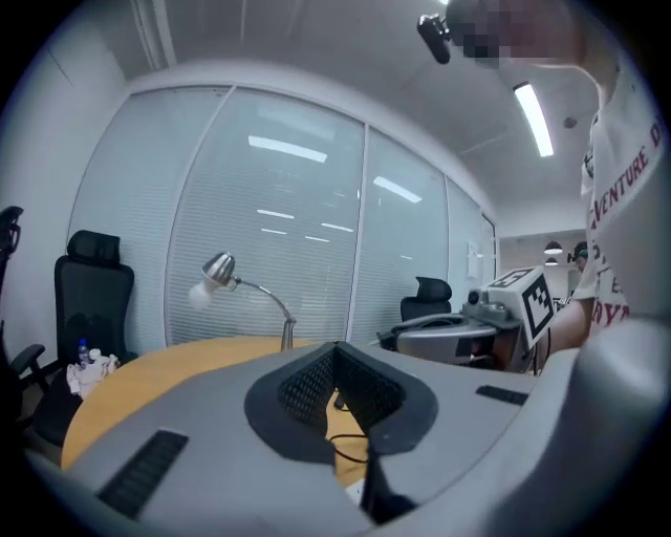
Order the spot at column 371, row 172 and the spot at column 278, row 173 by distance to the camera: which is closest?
The spot at column 278, row 173.
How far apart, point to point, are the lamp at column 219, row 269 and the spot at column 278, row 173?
78 centimeters.
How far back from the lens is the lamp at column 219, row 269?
26 centimeters.
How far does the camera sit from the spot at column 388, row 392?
6 centimeters.
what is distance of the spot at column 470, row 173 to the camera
179 centimeters.
